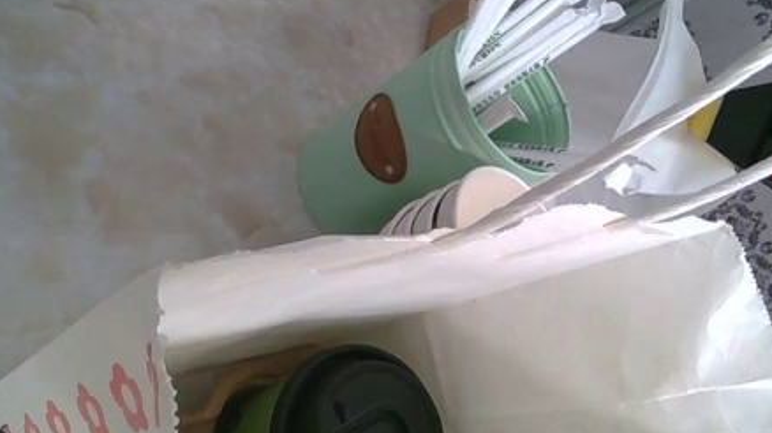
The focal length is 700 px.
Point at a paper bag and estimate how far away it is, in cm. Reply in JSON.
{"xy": [584, 352], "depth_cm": 28.6}
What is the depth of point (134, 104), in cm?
43.1
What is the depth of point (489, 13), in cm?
39.2
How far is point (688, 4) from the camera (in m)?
0.812
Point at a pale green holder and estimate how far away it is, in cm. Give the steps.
Position in the image: (349, 196)
Edge pixels: (299, 169), (558, 87)
Size in pixels = √((558 - 299)² + (169 - 87)²) = 272 px
Physical size ≈ 18.2 cm
Distance from the camera = focal length · physical size / size in pixels = 700 · 18.2 / 272 = 46.8 cm
